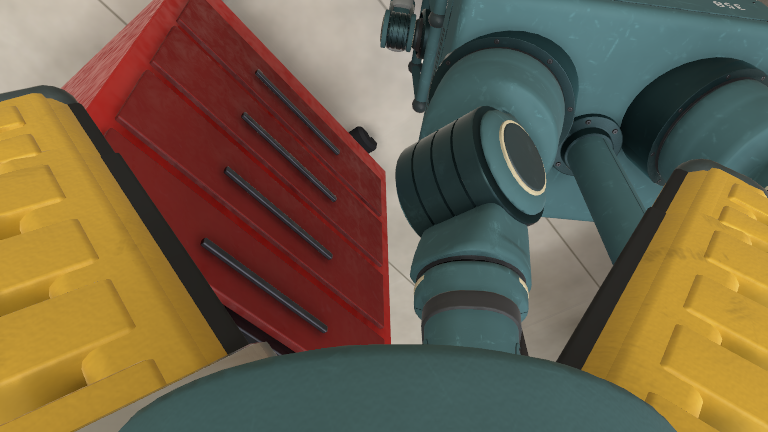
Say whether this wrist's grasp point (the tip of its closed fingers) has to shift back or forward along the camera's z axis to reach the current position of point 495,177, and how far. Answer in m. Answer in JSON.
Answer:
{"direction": "forward", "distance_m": 0.341}

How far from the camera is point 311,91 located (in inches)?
67.74

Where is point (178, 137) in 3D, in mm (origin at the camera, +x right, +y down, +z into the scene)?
(-360, -138, 991)

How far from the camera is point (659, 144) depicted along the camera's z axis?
64.7 centimetres

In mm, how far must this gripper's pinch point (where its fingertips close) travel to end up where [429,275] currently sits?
322

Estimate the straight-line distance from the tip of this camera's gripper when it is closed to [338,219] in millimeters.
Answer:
1220

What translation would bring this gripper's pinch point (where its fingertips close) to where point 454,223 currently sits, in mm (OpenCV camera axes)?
(59, 13, 354)

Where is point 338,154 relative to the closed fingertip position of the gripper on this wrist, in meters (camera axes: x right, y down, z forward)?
(-0.120, -0.155, 1.364)

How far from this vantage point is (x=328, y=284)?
1170mm

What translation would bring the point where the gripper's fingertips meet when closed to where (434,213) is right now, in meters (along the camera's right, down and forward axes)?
(0.044, 0.004, 0.373)

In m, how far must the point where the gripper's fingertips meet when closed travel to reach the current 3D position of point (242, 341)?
0.057

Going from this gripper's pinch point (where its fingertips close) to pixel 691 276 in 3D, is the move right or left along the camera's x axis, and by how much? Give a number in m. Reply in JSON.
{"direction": "right", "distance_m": 0.046}

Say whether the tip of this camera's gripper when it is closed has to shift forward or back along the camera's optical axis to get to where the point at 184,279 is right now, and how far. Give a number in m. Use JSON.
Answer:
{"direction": "back", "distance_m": 0.044}

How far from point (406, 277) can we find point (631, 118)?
5.502 feet

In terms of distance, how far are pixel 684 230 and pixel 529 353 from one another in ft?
8.931

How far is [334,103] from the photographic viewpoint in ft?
5.741

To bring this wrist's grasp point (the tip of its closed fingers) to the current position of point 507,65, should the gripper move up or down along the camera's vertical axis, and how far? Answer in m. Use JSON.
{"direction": "up", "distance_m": 0.143}

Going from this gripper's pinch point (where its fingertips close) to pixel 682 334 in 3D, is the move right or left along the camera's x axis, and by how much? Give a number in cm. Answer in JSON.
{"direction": "right", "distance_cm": 3.9}

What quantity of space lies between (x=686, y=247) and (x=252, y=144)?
1.146 metres

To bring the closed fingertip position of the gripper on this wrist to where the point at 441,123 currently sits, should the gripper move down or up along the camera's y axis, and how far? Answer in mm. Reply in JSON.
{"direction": "up", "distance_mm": 88}
